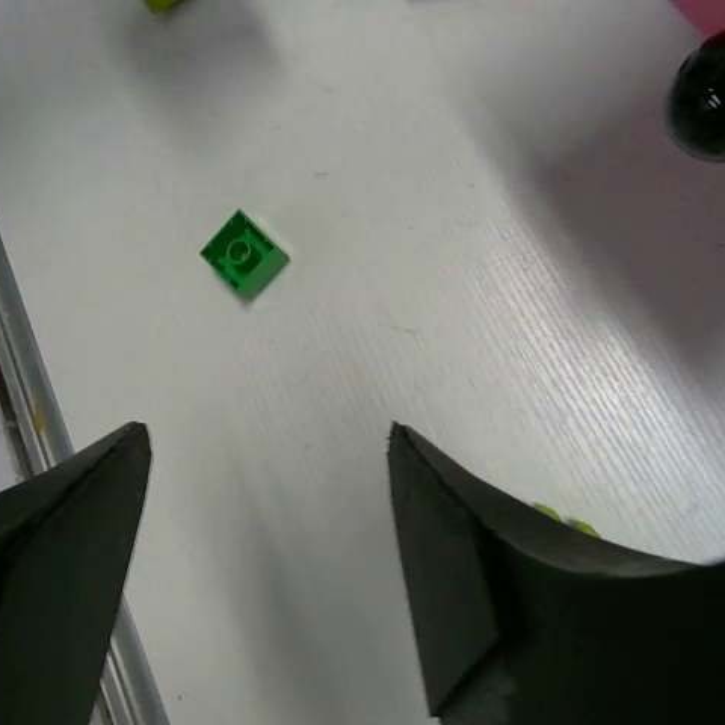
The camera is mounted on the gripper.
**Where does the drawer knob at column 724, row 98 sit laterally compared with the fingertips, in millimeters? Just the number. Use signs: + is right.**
110

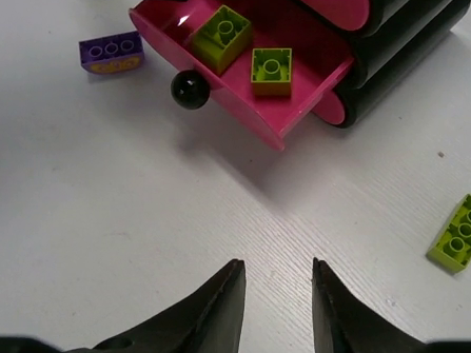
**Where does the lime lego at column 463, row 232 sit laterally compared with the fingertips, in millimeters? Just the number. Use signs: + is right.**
155

